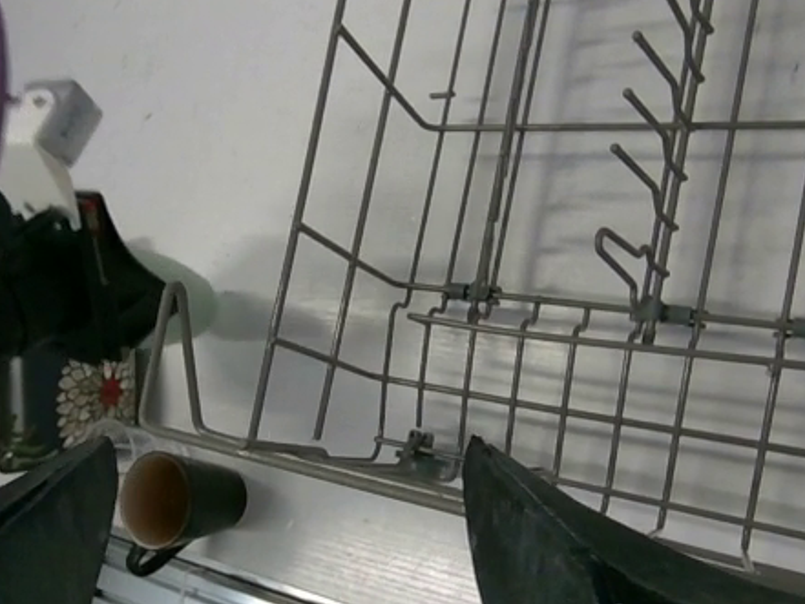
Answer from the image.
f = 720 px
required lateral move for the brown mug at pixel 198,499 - Left.
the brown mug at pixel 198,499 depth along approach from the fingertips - 0.17m.
